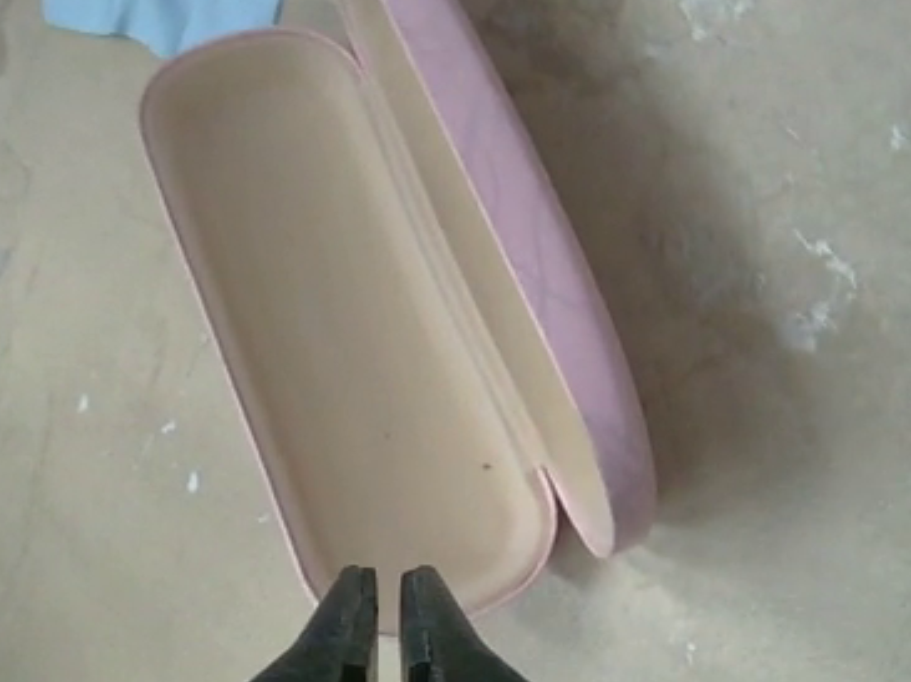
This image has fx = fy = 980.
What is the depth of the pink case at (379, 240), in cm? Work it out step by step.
Physical size ~ 15.5 cm
Edge pixels: (303, 33), (509, 593)
Size in pixels = sqrt((509 - 303)**2 + (593 - 33)**2) = 597 px
Distance = focal length * physical size / size in pixels = 980 * 15.5 / 597 = 25.4 cm
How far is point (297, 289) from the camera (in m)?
0.247
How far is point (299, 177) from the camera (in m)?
0.255
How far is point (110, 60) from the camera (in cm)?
33.8
